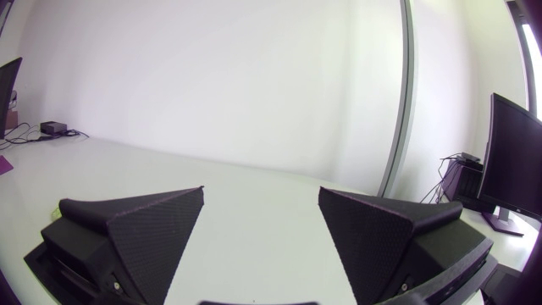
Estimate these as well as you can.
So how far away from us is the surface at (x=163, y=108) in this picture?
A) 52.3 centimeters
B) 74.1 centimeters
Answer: B
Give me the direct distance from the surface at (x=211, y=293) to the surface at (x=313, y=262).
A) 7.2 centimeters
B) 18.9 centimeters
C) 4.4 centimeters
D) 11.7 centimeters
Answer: B
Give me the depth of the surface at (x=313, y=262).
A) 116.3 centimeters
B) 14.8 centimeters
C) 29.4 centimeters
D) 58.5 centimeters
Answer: C
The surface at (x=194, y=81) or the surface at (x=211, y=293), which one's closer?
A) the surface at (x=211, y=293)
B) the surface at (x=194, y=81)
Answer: A
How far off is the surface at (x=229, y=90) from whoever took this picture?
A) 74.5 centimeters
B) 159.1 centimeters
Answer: A
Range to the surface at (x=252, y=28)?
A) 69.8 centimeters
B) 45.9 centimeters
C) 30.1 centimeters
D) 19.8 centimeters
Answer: A
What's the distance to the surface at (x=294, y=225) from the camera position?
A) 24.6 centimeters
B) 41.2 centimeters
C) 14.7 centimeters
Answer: B
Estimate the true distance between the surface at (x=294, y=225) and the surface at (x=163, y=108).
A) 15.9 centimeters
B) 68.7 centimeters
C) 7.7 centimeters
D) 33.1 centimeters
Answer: B
